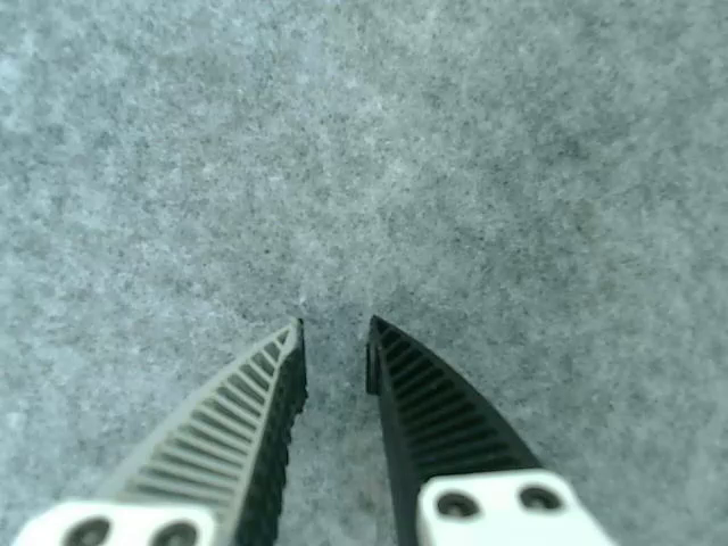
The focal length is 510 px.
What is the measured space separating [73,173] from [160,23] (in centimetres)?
4.0

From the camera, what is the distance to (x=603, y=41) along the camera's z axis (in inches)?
5.13

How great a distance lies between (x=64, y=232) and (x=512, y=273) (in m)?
0.11

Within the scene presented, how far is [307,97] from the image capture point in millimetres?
122

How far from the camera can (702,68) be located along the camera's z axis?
0.13 m

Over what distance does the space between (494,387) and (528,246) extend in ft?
0.12

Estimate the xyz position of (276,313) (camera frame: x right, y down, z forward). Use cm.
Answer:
(-2.1, 0.9, 12.6)

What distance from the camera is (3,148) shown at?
0.384 ft

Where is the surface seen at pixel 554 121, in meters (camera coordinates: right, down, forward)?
(0.048, -0.039, 0.130)

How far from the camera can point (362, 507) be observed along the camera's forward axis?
0.437 ft

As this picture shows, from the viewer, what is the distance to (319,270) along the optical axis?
126 mm

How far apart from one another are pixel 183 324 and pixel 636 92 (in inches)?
5.04

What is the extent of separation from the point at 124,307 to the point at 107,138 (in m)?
0.04

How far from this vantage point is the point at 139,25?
117 millimetres

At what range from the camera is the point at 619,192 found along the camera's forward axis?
0.13 m

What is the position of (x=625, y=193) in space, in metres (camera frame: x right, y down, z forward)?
(0.068, -0.021, 0.134)

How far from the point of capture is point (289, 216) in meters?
0.12

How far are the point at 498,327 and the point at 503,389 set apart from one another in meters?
0.02
